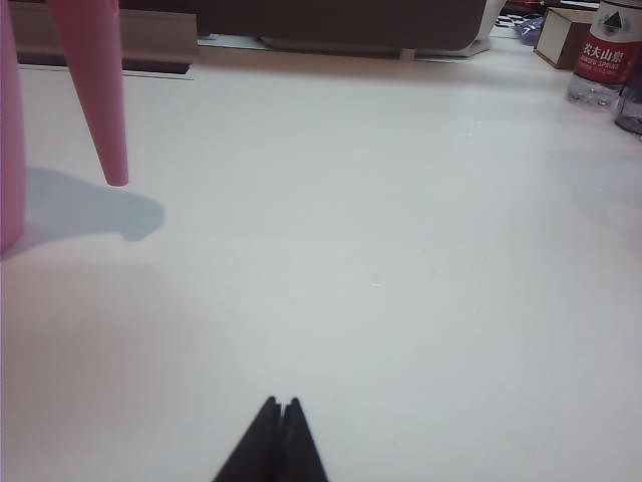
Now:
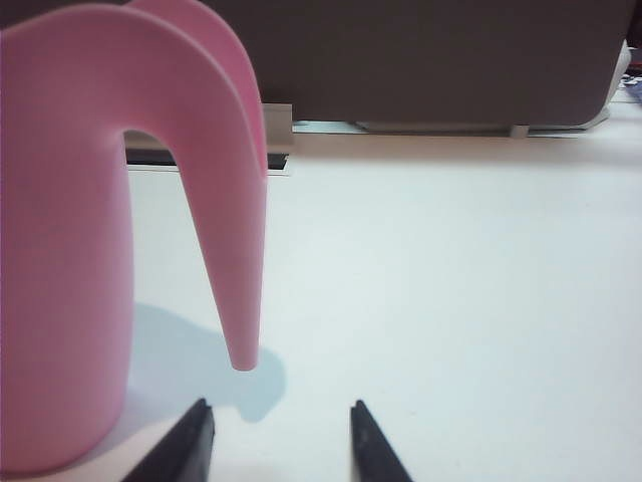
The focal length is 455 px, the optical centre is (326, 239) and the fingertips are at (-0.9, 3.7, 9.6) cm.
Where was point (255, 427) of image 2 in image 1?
[135, 243]
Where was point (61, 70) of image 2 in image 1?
out of view
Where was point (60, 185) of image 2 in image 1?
out of view
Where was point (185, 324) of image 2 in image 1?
[76, 181]
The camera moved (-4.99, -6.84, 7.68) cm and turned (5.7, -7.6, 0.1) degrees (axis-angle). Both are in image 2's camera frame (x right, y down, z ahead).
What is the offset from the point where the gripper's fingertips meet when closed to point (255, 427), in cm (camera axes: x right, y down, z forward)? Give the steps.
In image 1: (135, 243)
Lens distortion: small
With the camera's turn undone = (135, 243) rotated by (-5.7, 7.6, -0.1) degrees = (202, 288)
Parallax in y = 288 - 427 = -139 px
Pixels from centre = 288 - 239 = 49 px
Depth = (focal length × move down - pixels from centre × move ahead) / parallax = (455 × (-6.84) - 49 × 7.68) / (-139) = (-3112.2 - 376.32) / (-139) = -3488.52 / (-139) = 25.1 cm
Right of the camera = (x - centre x) × depth / focal length = (255 - 326) × 25.1 / 455 = -3.9 cm
Down from the camera = (y - centre y) × depth / focal length = (427 - 239) × 25.1 / 455 = 10.4 cm
Offset = (right, down, depth) - fingertips = (-3.9, 10.4, 25.1) - (-0.9, 3.7, 9.6) = (-3.0, 6.7, 15.5) cm
Between the fingers? no
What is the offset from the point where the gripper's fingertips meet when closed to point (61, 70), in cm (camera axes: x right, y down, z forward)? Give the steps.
In image 1: out of view, so can't triangulate
Estimated depth ≈ 14.0 cm
Right of the camera = (x - centre x) × depth / focal length = (61 - 326) × 14.0 / 455 = -8.2 cm
Down from the camera = (y - centre y) × depth / focal length = (70 - 239) × 14.0 / 455 = -5.2 cm
Offset = (right, down, depth) - fingertips = (-8.2, -5.2, 14.0) - (-0.9, 3.7, 9.6) = (-7.3, -8.9, 4.4) cm
Between the fingers? no
